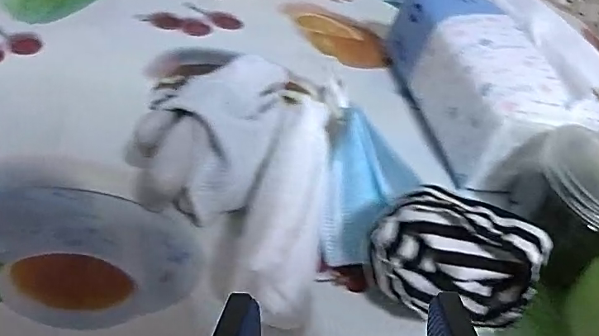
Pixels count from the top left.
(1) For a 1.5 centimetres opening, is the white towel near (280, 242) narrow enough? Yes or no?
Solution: no
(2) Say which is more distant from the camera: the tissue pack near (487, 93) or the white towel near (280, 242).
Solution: I'd go with the tissue pack.
